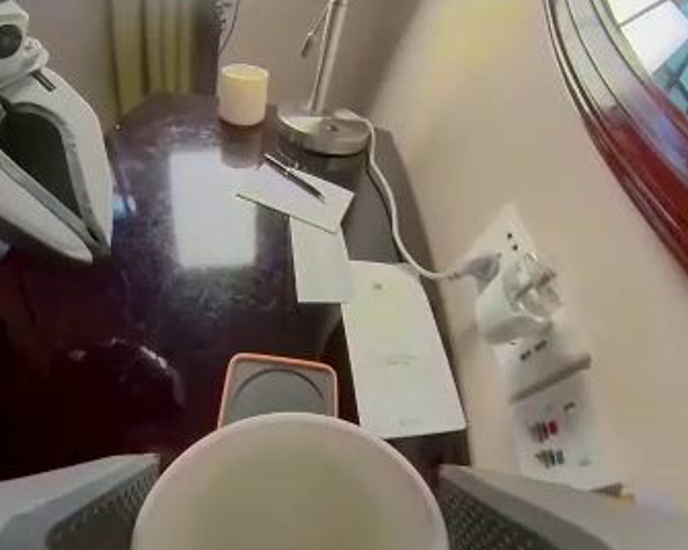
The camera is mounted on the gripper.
1. For this image, determine the depth of point [307, 70].
90.5 centimetres
2. Looking at this photo, would you say point [532, 380] is nearer to the camera than point [261, 458]?
no
3. Which is nearer to the camera, would you say: the orange tray located at [280, 386] or point [128, 185]?
the orange tray located at [280, 386]
4. What's the straight distance from point [307, 70] over to the dark desk located at [107, 290]?
94.0 centimetres
5. So how far away from us is the dark desk located at [107, 290] in this picture?
26.1 centimetres
6. Checking: how far is point [532, 380] from the orange tray located at [280, 386]?
22.0 centimetres
7. What's the camera depth reading for point [278, 358]?
25.8 centimetres
8. Point [378, 87] is how far from the camera?
90.3 centimetres
